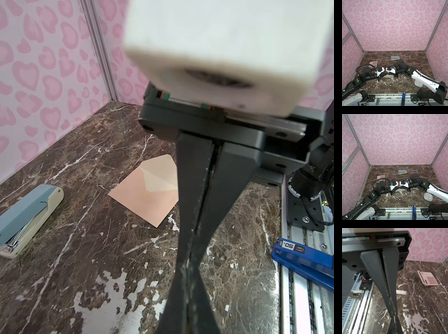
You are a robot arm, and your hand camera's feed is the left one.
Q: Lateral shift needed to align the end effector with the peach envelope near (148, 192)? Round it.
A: Left 4 in
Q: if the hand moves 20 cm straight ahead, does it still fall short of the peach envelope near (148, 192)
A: Yes
